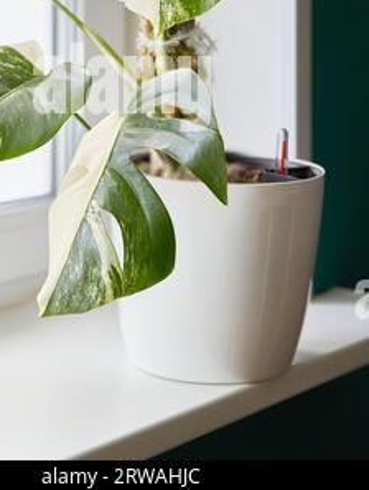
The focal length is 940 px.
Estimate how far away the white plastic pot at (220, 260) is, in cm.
91.2
